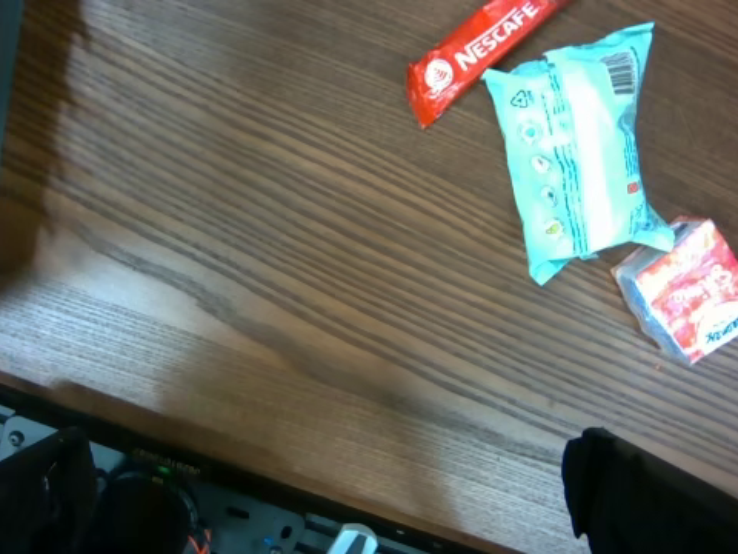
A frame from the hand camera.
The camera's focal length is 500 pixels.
Sideways, where's the red Nescafe stick sachet compared to the fingertips in mm? Use a full sentence.
Answer: The left/right gap between the gripper fingers and the red Nescafe stick sachet measures 62 millimeters to the right.
Tell me whether the red Nescafe stick sachet is above or below the gripper axis in the wrist view, and how far. Give it in mm. Use a full sentence.
Answer: The TCP, moving up or down in the tool frame to center on the red Nescafe stick sachet, needs to go 56 millimeters up.
Work out how far the red Nescafe stick sachet is from the camera's viewpoint. Give it in mm. Use a full sentence.
Answer: The estimated depth of the red Nescafe stick sachet from the camera is 267 millimeters.
Quick one: lateral offset from the jaws to the barcode in mm? Use a full sentence.
Answer: The side-to-side move that centers the gripper on the barcode is 141 millimeters to the right.
With 100 millimeters more along my pointing direction, would I still be short of the barcode? (Y/N)
Answer: Y.
